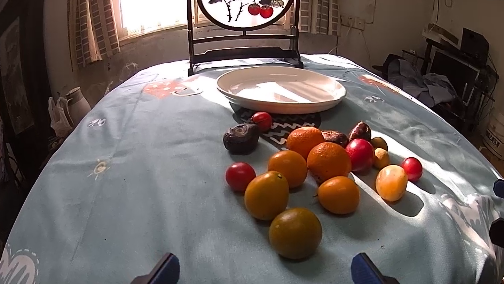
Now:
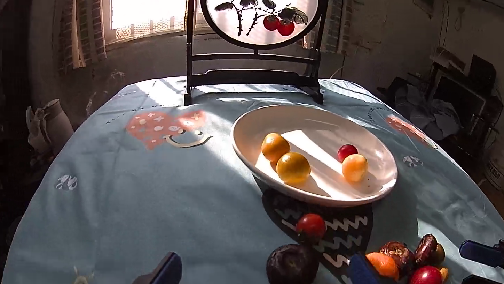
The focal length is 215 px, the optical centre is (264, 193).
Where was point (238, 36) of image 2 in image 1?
[229, 22]
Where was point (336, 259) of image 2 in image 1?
[280, 140]
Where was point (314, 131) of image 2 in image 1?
[286, 82]
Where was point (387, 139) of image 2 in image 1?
[351, 86]
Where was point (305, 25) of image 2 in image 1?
[281, 8]
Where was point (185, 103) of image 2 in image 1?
[188, 75]
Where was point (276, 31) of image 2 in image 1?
[258, 15]
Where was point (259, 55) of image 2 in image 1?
[247, 36]
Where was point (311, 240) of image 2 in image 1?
[260, 128]
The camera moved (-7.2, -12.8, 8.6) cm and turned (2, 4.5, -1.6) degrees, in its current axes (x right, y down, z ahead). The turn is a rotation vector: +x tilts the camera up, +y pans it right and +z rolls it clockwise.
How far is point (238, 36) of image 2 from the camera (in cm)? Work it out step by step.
Match in image 1: (229, 22)
Lens distortion: too large to triangulate
Estimated depth ≈ 43.5 cm
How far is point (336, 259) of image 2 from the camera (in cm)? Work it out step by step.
Match in image 1: (280, 140)
Lens distortion: too large to triangulate
Estimated depth ≈ 20.2 cm
